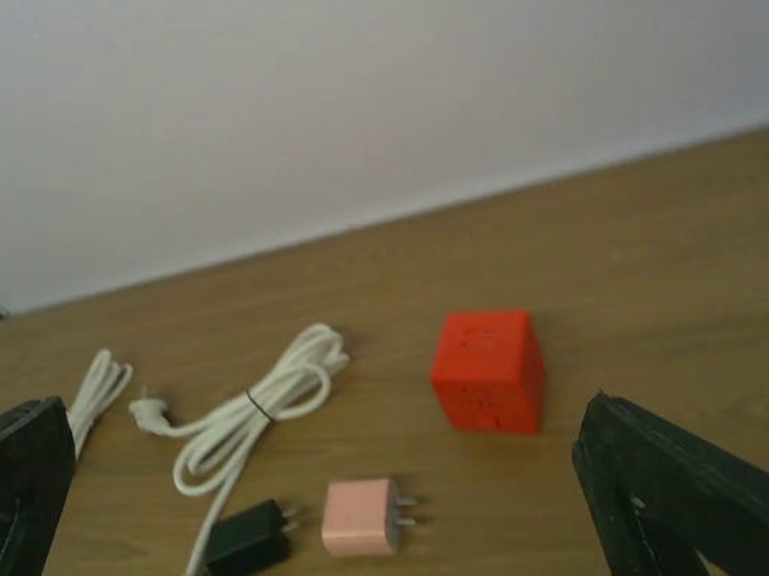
Input: If this photo were printed as a transparency, would the plug at (x=247, y=541) appear on the right or left when viewed face-up?
Output: left
Input: Moving the plug at (x=247, y=541) away from the photo's centre by pulling: which side is the puller on, right or left?
Output: left
